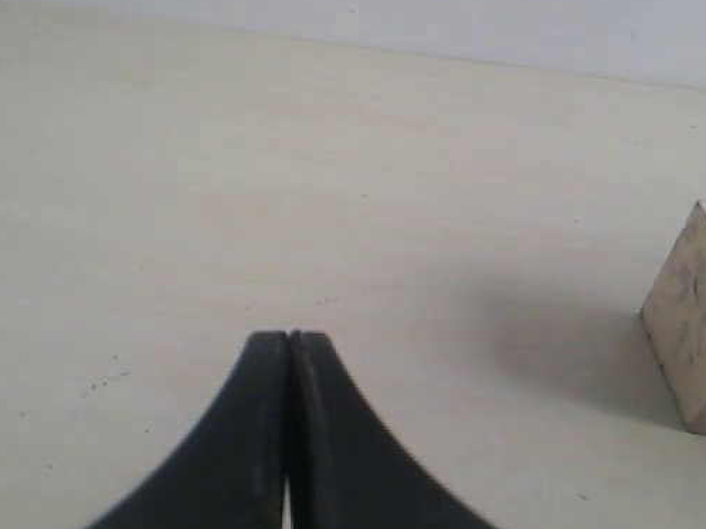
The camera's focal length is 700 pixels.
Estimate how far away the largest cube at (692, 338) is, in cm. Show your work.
Physical size ≈ 10.2 cm
Opposite edges: (692, 209), (692, 431)
Apparent size = 431 - 209 = 222 px
Depth = focal length · physical size / apparent size = 700 · 10.2 / 222 = 32.2 cm
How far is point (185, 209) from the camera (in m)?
0.437
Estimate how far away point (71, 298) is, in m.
0.368
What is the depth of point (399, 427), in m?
0.311
